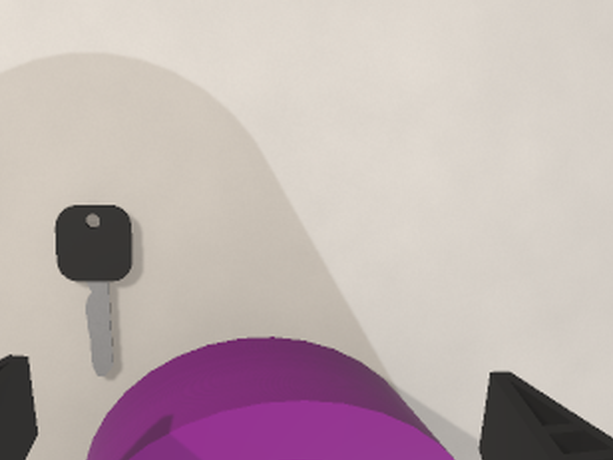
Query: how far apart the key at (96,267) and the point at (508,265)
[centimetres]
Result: 12.2
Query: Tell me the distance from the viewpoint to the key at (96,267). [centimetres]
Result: 19.2
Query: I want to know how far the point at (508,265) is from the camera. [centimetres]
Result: 21.9
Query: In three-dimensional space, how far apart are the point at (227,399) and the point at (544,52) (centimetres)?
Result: 13.8
